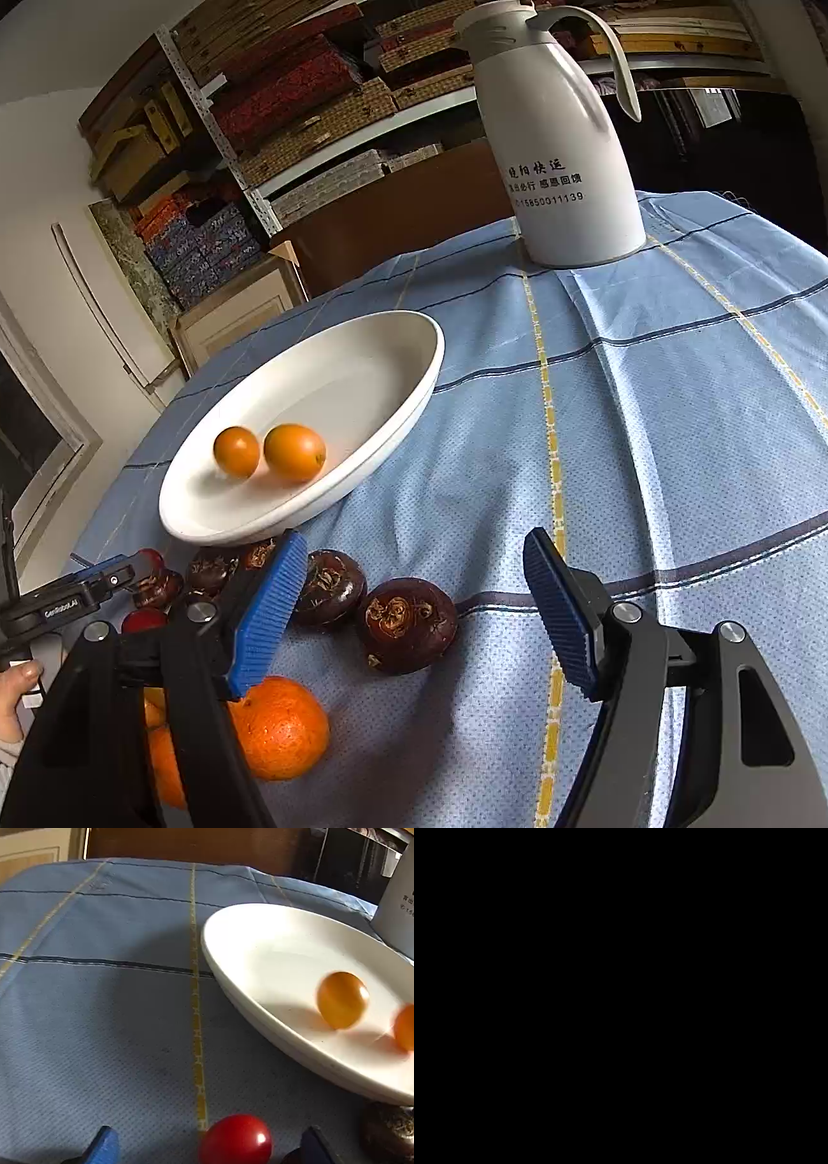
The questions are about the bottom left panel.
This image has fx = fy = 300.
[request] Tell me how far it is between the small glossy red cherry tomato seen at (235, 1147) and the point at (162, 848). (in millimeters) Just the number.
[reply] 1106
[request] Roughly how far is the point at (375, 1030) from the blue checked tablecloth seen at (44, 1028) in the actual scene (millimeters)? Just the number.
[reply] 240
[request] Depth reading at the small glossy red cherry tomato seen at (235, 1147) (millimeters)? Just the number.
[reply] 104
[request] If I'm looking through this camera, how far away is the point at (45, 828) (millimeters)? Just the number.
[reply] 833
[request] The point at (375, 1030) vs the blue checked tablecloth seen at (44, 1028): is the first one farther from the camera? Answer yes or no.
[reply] Yes
